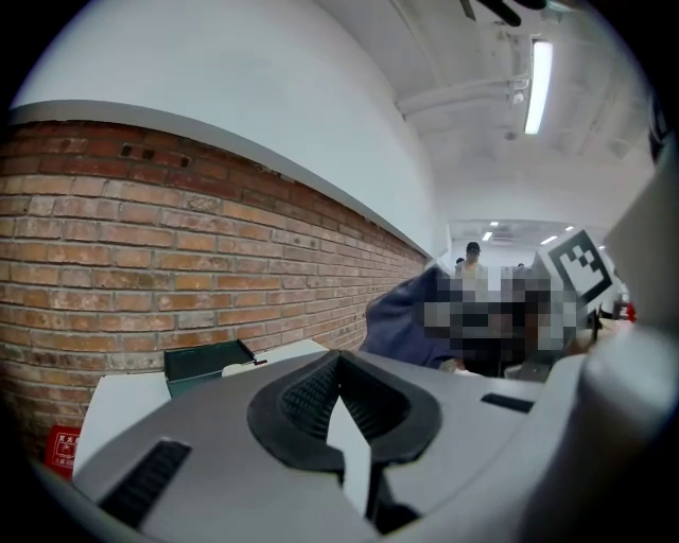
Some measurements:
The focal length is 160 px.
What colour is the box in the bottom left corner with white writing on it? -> Red
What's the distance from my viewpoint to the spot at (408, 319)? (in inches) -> 7 in
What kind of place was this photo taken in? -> An indoor room with a brick wall
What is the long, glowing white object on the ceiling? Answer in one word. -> Light
